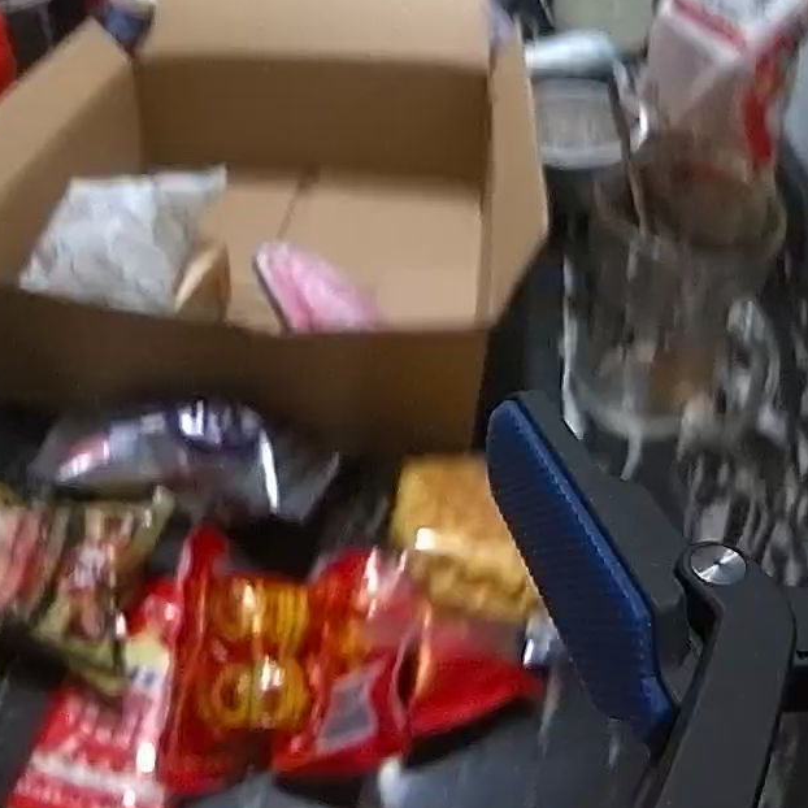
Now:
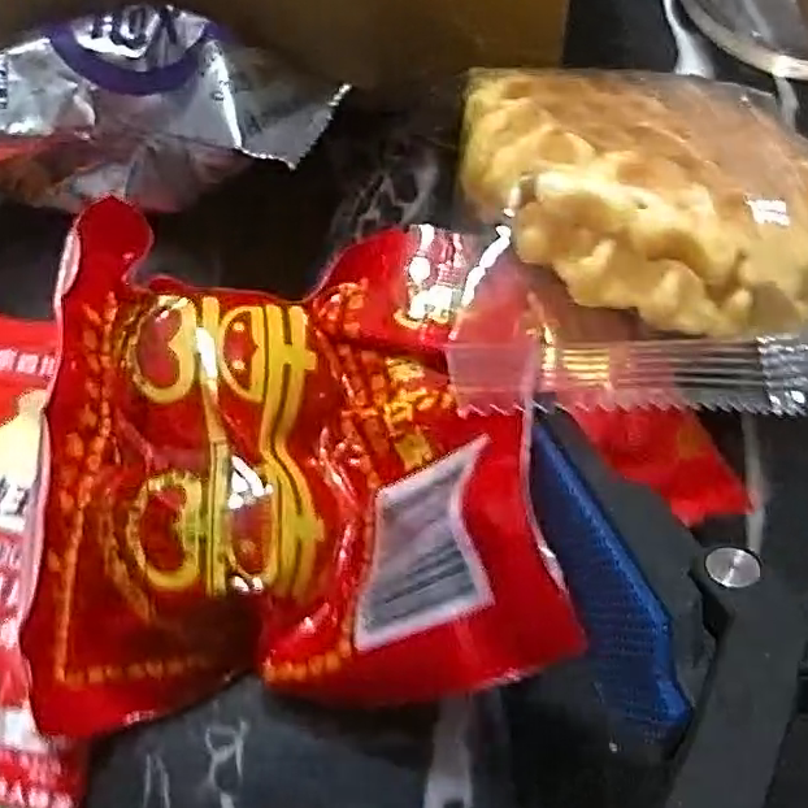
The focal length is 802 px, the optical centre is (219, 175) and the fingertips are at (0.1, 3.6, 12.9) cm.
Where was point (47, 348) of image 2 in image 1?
[171, 603]
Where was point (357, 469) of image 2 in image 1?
[326, 672]
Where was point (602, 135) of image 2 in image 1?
[463, 512]
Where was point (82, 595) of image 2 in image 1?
[185, 724]
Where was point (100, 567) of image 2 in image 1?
[196, 710]
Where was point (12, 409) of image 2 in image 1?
[143, 626]
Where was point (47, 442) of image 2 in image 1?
[174, 651]
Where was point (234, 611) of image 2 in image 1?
[260, 735]
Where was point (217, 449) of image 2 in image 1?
[258, 661]
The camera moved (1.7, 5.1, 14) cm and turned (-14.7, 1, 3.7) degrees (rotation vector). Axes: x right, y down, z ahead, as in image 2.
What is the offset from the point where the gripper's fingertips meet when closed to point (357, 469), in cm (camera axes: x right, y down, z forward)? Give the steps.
Match in image 1: (326, 672)
Lens distortion: too large to triangulate
Depth ≈ 12.6 cm
Right of the camera ≈ 2.3 cm
Down from the camera ≈ 4.9 cm
From the fingertips = (right, down, depth) - fingertips = (2.3, 4.9, 12.6) - (0.1, 3.6, 12.9) = (2.2, 1.3, -0.3) cm
Between the fingers? maybe
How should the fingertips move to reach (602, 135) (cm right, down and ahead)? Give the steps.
Match in image 1: (463, 512)
Lens distortion: too large to triangulate
Depth ≈ 12.7 cm
Right of the camera ≈ 6.6 cm
Down from the camera ≈ -0.7 cm
From the fingertips = (right, down, depth) - fingertips = (6.6, -0.7, 12.7) - (0.1, 3.6, 12.9) = (6.5, -4.3, -0.2) cm
Between the fingers? no
